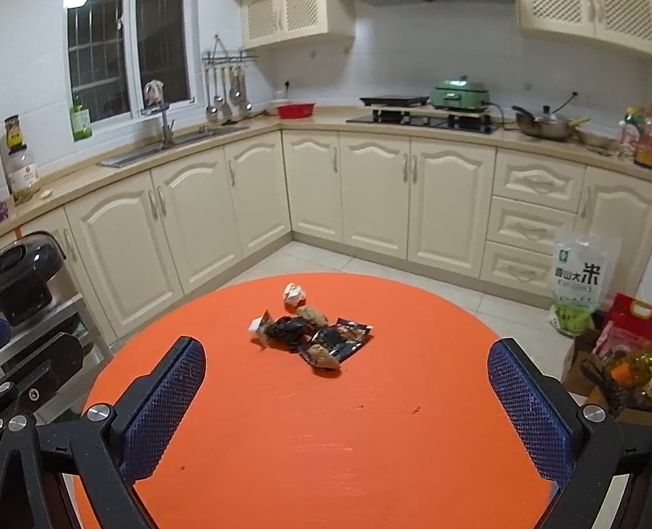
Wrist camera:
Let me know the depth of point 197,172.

I'd say 1489 millimeters.

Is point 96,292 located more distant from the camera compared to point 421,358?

yes

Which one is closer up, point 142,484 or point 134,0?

It looks like point 142,484 is nearer.

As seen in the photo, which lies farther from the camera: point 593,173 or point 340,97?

Probably point 340,97.

